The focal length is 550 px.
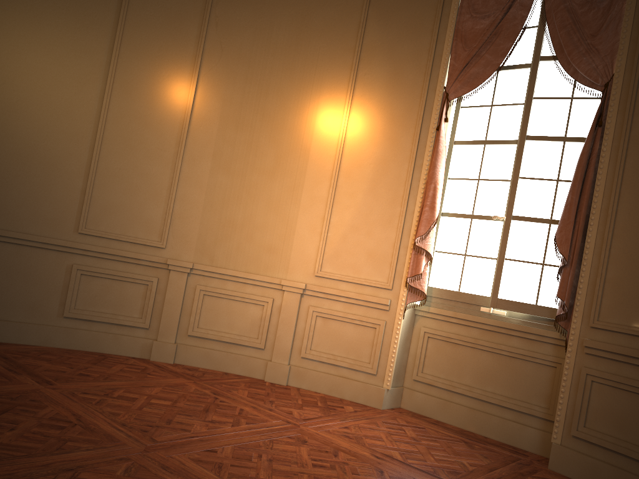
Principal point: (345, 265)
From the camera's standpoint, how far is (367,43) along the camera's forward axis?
15.8ft

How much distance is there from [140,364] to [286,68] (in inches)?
111

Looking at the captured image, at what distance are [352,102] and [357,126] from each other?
0.74ft

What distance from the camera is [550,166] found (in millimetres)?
4125

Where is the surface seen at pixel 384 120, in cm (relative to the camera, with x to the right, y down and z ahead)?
(34, -124, 472)

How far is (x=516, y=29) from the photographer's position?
4.29m

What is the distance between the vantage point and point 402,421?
13.8ft

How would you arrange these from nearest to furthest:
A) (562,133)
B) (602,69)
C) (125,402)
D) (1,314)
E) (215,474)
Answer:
(215,474) → (125,402) → (602,69) → (562,133) → (1,314)

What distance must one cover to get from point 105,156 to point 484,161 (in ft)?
10.4

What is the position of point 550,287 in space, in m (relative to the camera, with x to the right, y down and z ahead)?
(1.50, 0.16, 4.04)

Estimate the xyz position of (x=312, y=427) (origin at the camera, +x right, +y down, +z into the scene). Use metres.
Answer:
(-0.21, 1.06, 3.60)

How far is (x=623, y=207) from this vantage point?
3.55m

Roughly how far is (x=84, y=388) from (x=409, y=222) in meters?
2.68

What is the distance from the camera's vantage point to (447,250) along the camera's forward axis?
4634 millimetres

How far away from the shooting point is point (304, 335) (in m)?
4.75

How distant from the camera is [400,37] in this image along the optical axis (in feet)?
15.5

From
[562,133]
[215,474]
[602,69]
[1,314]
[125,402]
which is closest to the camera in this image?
[215,474]

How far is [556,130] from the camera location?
413cm

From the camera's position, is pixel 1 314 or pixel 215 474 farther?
pixel 1 314

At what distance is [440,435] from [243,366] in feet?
5.91

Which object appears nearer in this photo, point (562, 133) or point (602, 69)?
point (602, 69)

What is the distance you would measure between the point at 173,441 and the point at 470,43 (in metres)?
3.67

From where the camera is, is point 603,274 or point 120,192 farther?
point 120,192
